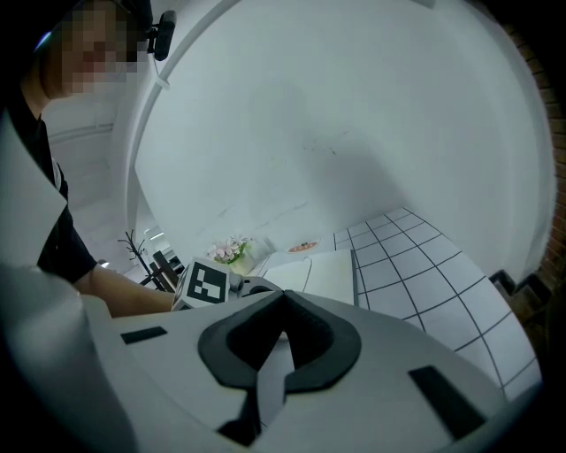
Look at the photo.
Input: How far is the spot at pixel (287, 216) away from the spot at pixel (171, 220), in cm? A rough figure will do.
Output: approximately 106 cm
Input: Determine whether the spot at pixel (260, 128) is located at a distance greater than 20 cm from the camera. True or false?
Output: true
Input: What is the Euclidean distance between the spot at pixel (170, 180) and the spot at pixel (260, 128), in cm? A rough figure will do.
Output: approximately 79 cm
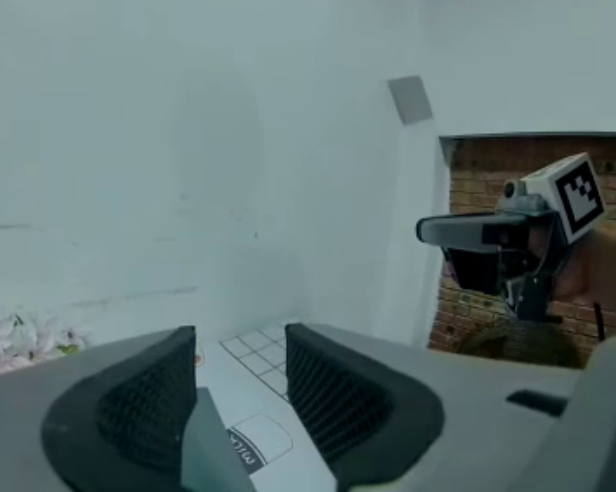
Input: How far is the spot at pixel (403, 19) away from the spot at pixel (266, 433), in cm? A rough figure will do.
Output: approximately 158 cm
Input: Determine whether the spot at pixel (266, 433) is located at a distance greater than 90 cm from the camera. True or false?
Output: false
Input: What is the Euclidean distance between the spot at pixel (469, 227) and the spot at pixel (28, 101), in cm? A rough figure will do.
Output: approximately 64 cm
